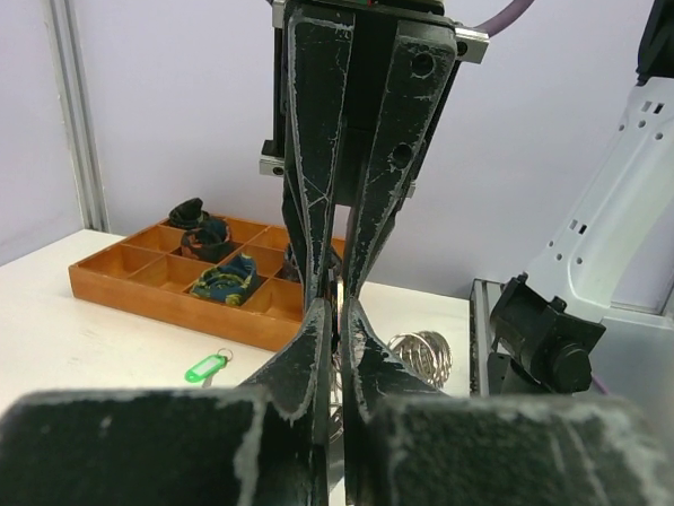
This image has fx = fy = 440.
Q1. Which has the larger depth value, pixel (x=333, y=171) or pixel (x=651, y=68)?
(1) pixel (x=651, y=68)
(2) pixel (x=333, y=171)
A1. 1

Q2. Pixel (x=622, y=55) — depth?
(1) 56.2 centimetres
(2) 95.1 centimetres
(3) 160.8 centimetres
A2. 1

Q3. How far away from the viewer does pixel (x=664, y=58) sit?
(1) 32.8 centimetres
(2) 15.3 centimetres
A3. 1

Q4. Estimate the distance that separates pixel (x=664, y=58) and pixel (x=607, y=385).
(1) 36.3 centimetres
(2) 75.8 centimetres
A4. 1

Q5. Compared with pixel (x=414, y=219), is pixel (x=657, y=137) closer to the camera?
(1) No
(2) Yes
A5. 2

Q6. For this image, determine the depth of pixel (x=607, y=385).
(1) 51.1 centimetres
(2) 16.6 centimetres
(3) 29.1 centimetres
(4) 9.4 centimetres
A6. 1

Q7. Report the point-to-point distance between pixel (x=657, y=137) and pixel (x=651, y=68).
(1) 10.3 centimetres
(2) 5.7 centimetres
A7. 2

